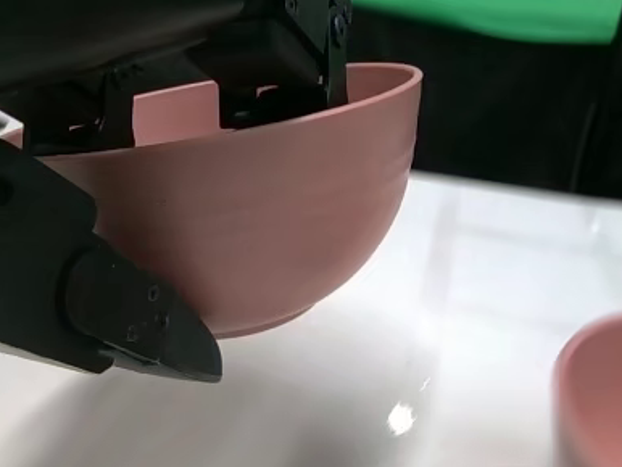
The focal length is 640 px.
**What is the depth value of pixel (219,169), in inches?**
4.8 in

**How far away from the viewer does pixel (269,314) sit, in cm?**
14.8 cm

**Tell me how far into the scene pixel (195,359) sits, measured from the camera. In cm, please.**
13.2 cm

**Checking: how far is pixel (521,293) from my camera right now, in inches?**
13.0 in

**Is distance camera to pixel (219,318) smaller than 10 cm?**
No

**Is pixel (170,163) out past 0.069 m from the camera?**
Yes

